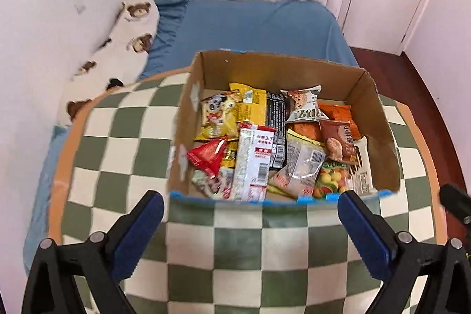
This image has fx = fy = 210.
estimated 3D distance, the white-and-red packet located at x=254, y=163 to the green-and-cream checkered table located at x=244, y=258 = 157 mm
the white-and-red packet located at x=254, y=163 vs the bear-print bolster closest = the white-and-red packet
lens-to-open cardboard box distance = 322 mm
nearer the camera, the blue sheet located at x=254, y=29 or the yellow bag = the yellow bag
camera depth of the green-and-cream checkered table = 293 mm
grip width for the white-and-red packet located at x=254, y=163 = 53 mm
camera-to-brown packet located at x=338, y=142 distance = 329 mm
